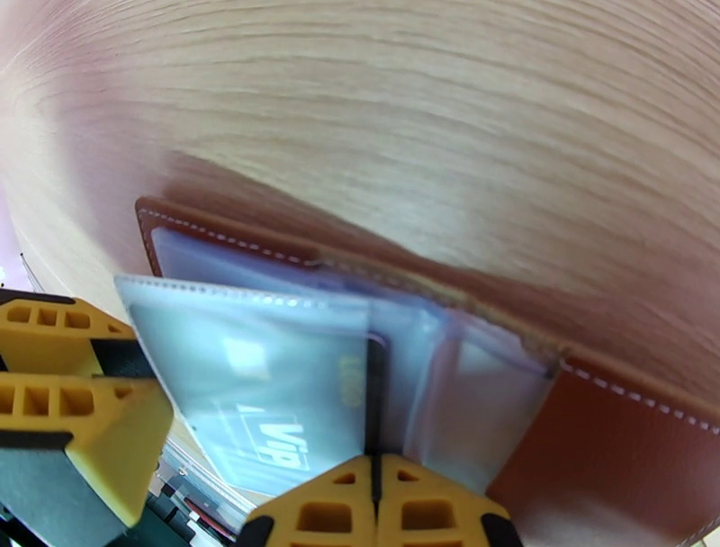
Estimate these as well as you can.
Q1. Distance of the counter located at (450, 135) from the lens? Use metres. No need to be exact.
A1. 0.05 m

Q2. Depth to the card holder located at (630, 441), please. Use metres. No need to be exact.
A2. 0.05 m

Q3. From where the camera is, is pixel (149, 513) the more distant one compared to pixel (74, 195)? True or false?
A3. true

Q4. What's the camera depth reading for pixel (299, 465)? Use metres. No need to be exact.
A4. 0.10 m

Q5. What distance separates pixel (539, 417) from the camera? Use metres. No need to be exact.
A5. 0.06 m

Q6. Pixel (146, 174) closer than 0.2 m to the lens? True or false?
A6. true

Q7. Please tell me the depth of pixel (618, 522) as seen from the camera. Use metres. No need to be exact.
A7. 0.06 m

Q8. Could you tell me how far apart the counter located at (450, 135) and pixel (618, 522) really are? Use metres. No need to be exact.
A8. 0.10 m

